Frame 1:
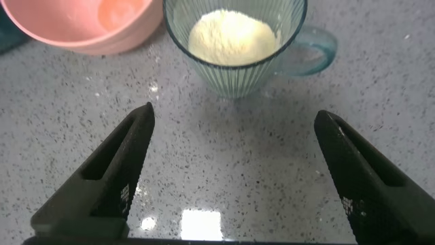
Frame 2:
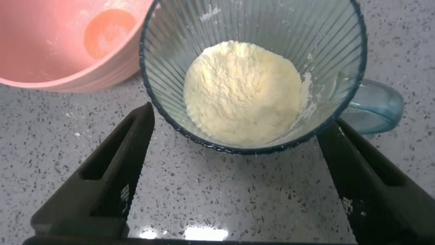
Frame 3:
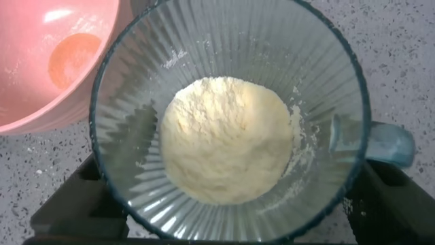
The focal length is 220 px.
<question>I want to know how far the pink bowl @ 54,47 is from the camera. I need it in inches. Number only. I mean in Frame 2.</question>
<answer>7.8</answer>
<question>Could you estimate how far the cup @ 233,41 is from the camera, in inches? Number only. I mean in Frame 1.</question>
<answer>6.9</answer>
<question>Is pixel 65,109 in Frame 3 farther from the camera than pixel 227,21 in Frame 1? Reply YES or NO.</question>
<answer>NO</answer>
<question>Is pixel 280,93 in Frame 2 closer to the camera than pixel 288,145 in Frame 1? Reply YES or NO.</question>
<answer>YES</answer>
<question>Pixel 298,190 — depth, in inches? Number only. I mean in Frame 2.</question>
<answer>6.8</answer>
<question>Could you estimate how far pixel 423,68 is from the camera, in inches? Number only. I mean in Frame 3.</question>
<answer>6.7</answer>
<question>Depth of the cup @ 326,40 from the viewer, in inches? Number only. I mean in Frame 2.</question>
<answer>4.0</answer>
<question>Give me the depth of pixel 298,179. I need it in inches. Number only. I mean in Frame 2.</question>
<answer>6.8</answer>
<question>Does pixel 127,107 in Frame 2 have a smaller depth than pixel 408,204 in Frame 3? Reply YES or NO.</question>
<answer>NO</answer>
